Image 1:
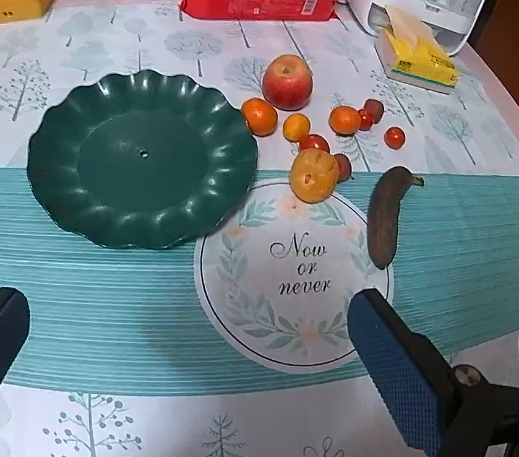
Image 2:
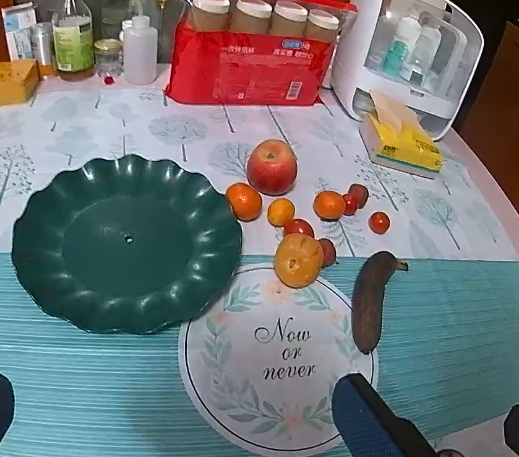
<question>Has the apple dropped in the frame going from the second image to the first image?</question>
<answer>No.</answer>
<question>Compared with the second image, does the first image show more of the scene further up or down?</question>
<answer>Down.</answer>
